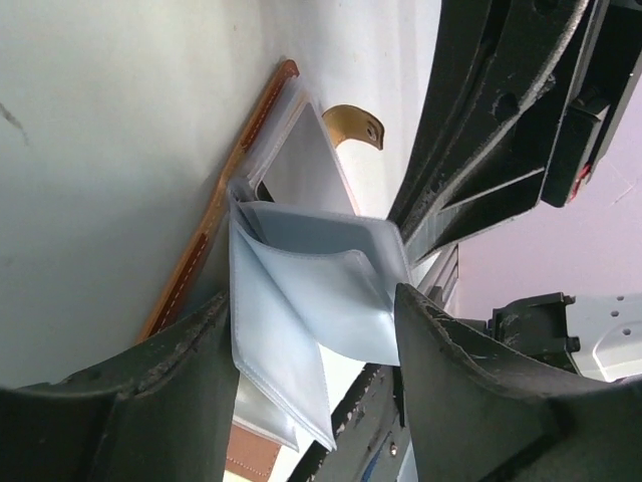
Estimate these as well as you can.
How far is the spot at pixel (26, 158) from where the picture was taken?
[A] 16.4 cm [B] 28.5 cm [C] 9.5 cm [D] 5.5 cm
C
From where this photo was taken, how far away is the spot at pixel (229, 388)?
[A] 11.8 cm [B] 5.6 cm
A
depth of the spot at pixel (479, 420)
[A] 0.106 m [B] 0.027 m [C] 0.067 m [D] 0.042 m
C
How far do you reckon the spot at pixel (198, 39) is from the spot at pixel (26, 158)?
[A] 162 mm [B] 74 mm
B
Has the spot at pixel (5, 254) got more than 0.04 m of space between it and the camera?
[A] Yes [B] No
A
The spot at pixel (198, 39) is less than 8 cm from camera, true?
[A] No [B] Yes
A
